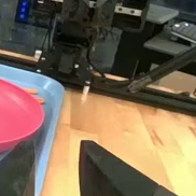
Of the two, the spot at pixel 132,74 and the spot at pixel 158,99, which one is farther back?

the spot at pixel 132,74

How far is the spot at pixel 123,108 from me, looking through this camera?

approximately 77.7 centimetres

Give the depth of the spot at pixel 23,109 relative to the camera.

approximately 54.3 centimetres

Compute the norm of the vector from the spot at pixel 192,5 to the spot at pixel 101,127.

approximately 351.8 centimetres

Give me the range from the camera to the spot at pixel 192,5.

approximately 387.6 centimetres

